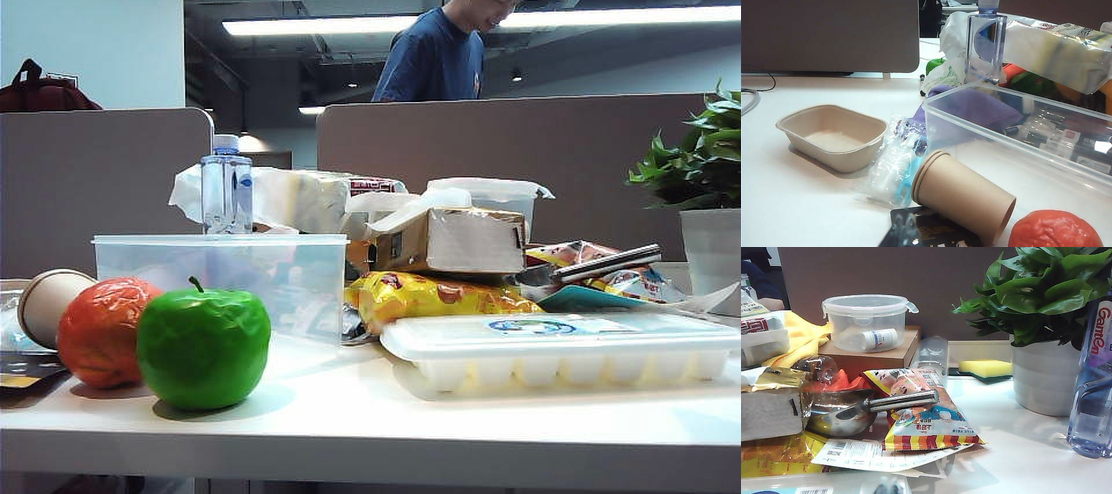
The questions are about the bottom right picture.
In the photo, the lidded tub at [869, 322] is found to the left of the gripper.
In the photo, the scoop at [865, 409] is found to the left of the gripper.
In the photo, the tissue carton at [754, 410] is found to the left of the gripper.
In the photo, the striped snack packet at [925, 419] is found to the right of the gripper.
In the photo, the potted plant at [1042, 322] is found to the right of the gripper.
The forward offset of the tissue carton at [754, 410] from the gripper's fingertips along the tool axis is 7.3in.
